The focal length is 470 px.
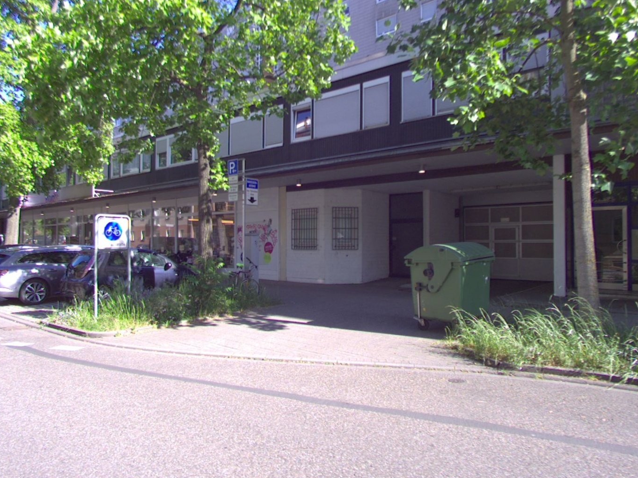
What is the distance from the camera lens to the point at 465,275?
7489 millimetres

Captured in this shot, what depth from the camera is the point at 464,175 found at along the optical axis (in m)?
13.5

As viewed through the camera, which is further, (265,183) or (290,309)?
(265,183)

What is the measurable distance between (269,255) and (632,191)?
12249 millimetres

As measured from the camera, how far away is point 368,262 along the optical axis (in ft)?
55.3

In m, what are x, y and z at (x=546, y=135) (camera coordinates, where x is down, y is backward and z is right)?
(-1.81, -8.60, 4.05)

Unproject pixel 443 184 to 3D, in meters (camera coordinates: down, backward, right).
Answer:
(-1.71, -15.15, 3.95)

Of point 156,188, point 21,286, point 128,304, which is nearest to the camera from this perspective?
point 128,304

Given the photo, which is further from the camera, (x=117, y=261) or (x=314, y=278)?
(x=314, y=278)

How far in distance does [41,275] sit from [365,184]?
32.1 feet

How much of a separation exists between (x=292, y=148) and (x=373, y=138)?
11.3 ft

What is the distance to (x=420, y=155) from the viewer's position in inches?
469

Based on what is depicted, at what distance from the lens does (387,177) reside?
14794mm

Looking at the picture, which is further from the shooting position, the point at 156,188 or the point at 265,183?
the point at 156,188

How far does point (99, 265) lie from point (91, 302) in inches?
44.9

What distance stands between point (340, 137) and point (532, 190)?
7.13m

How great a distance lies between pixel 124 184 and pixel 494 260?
2173 centimetres

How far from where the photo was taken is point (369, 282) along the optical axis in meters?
16.8

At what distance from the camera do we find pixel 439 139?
13.8 meters

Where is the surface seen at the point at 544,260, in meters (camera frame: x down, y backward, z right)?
(0.72, -17.05, 7.91)

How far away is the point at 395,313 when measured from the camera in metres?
9.91

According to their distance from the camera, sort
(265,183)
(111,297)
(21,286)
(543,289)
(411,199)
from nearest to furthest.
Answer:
(111,297) → (21,286) → (543,289) → (265,183) → (411,199)

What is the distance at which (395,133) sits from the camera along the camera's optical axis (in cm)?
1471
